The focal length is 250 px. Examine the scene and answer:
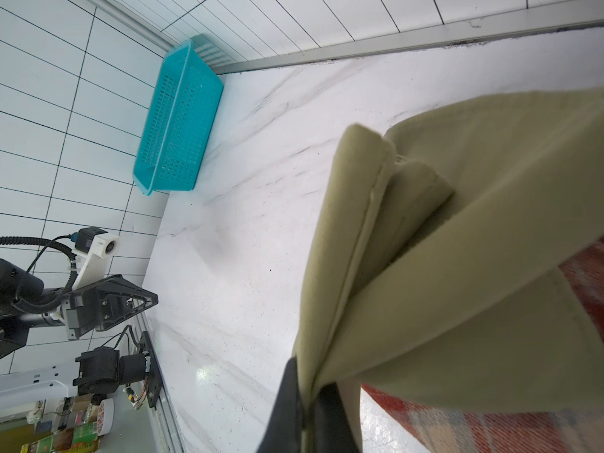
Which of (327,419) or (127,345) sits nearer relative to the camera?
(327,419)

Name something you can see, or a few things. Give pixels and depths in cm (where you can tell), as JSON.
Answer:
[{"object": "folded olive-khaki skirt", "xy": [465, 274]}, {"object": "teal perforated basket", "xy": [174, 129], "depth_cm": 59.2}]

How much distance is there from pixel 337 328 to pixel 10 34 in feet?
2.967

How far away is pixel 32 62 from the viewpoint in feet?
1.947

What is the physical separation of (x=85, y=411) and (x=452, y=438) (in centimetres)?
119.6

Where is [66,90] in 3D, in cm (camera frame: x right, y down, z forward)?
(-58.1, -31.4, 64.0)

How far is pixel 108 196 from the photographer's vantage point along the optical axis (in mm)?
765

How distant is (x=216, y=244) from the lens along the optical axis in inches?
20.76

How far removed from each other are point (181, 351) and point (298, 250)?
380mm

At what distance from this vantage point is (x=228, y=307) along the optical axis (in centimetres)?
45.7

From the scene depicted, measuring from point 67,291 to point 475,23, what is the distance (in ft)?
1.978

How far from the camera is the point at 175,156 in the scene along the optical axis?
1.993 ft

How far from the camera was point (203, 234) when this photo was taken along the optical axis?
1.883ft

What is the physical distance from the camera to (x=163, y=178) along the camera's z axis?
601 mm

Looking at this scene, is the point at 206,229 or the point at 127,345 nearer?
the point at 206,229

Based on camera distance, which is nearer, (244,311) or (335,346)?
(335,346)

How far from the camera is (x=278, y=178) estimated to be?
1.387 feet

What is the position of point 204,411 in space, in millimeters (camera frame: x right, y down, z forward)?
(-174, 307, 455)
